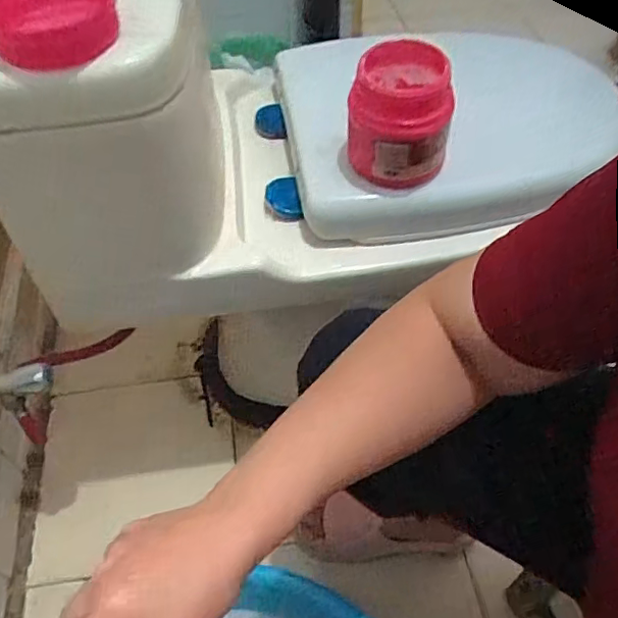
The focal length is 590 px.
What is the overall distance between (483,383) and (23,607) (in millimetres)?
722

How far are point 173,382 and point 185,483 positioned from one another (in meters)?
0.17

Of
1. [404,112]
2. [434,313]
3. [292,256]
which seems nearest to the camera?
[434,313]

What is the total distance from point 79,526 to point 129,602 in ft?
2.06

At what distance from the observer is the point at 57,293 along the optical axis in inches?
22.90

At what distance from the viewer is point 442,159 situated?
0.58 meters

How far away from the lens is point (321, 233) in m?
0.62

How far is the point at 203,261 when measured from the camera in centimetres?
58.7

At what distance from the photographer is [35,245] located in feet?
1.75

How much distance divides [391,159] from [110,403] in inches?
25.04

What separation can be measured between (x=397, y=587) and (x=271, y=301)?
1.426 feet

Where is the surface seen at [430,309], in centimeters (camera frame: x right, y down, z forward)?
(8.1, 0.0, 39.5)

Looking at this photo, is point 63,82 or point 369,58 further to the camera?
point 369,58

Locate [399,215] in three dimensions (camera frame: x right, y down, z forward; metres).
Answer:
(0.094, -0.098, 0.617)

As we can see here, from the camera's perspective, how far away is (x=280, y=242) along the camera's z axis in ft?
2.06

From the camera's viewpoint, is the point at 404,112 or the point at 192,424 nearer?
the point at 404,112

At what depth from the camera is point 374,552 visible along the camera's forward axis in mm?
803

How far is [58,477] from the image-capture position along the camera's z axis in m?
0.89

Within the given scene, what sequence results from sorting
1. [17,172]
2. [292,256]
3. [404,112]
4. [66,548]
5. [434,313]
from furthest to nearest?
[66,548] > [292,256] > [404,112] > [17,172] > [434,313]

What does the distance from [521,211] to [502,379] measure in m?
0.30

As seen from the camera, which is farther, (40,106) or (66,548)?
(66,548)

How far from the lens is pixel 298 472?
0.35m

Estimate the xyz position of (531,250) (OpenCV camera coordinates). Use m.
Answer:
(0.134, -0.035, 0.354)
